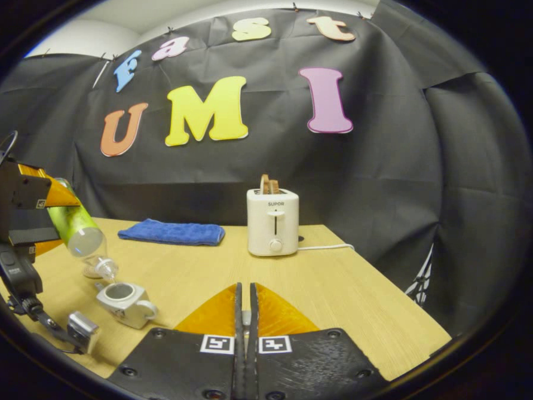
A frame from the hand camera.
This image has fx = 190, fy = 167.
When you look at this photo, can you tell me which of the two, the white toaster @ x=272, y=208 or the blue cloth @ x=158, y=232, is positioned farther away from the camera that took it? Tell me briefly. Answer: That's the blue cloth.
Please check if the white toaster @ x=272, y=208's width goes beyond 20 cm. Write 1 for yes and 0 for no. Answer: 0
